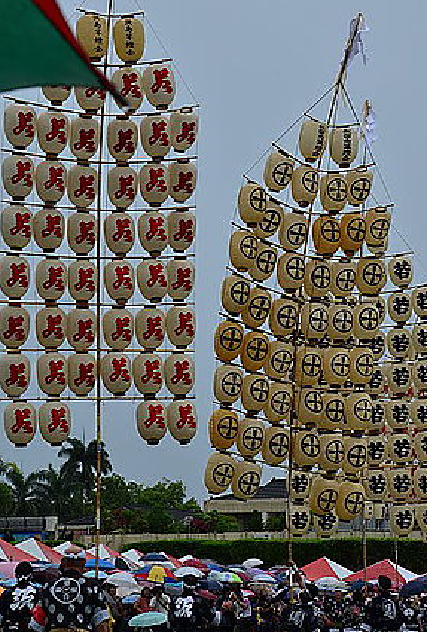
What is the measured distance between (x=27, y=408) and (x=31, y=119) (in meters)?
4.72

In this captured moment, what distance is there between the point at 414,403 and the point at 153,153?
13607mm

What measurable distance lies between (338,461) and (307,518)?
1.61 metres

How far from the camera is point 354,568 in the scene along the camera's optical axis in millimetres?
47729

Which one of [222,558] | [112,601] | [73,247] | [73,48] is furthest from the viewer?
[222,558]

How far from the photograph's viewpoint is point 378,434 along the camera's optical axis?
31.7 metres

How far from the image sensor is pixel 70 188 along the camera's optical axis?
2161 centimetres

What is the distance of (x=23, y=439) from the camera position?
2187 centimetres

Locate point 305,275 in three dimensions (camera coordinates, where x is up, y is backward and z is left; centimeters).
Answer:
(79, -2604, -181)

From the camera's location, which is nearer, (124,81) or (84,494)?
(124,81)

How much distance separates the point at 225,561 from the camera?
47017 millimetres

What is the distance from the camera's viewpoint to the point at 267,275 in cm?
2520

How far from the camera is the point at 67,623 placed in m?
11.3

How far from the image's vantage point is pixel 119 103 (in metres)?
4.89

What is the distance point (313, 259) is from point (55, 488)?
45445 mm

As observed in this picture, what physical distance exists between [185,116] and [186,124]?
124 millimetres

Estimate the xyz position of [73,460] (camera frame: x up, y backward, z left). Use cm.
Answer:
(-760, -6973, 736)

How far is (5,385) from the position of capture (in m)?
21.9

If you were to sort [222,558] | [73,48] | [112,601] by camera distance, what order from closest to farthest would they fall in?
1. [73,48]
2. [112,601]
3. [222,558]

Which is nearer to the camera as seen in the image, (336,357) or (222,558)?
(336,357)

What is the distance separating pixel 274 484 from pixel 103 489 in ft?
36.7

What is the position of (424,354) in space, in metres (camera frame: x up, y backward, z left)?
(-0.97, -33.05, -5.29)

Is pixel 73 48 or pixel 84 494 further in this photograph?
pixel 84 494
